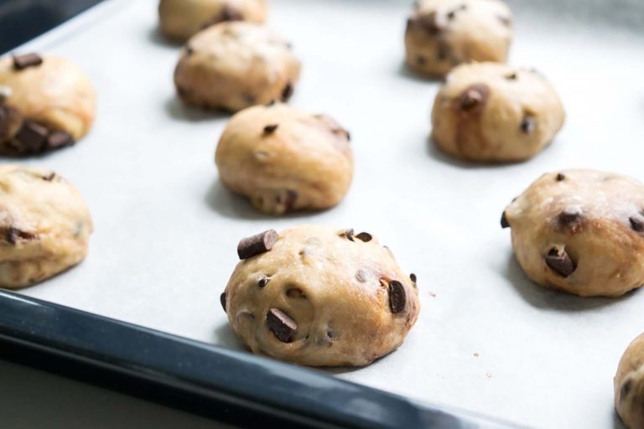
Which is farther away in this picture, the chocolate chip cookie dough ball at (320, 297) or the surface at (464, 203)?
The surface at (464, 203).
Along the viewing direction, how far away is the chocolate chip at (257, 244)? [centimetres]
38.8 cm.
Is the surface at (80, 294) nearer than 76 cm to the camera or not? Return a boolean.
True
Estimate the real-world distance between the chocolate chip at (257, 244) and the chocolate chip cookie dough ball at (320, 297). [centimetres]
3.0 cm.
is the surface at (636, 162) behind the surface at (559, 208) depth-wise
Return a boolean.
True
